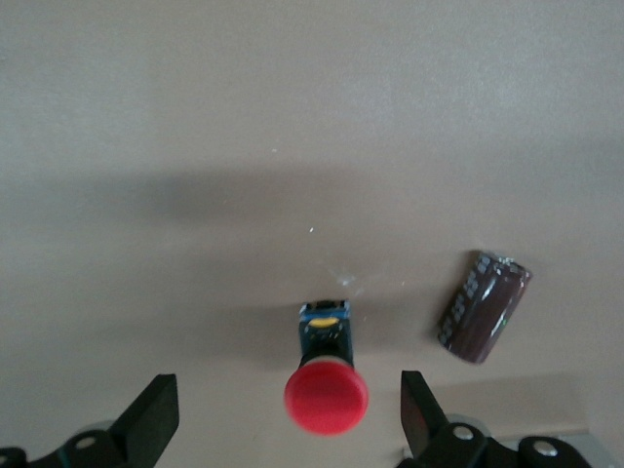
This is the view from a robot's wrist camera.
Estimate the distance from the fingertips to the dark cylinder at [485, 307]. Measure in centimeters. Roughly is fine. 12
Where is the red button at [327, 398] vertically relative to where my hand is pointing, in the wrist camera image? Measure in centimeters. Roughly is fine. Positive means down. 1
The red button at [327, 398] left of the gripper? (yes/no) no
